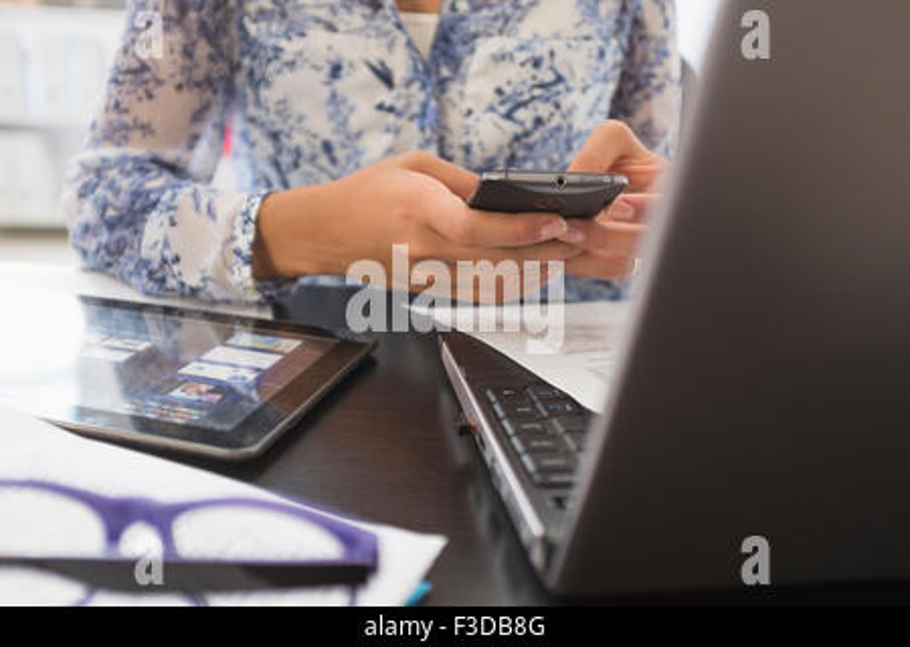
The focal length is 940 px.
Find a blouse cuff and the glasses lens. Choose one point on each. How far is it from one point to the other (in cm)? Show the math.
Blouse cuff: pixel (245, 257), depth ≈ 59.6 cm
Glasses lens: pixel (251, 534), depth ≈ 32.3 cm
Gap in the image plane ≈ 13.1 cm
Depth gap = 59.6 − 32.3 = 27.3 cm
Total distance = √(gap in the image plane² + depth gap²) = √(13.1² + 27.3²) = 30.3 cm
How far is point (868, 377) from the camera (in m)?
0.272
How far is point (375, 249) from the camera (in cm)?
59.2
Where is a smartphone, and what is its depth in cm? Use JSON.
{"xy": [547, 193], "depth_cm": 44.8}
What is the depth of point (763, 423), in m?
0.272
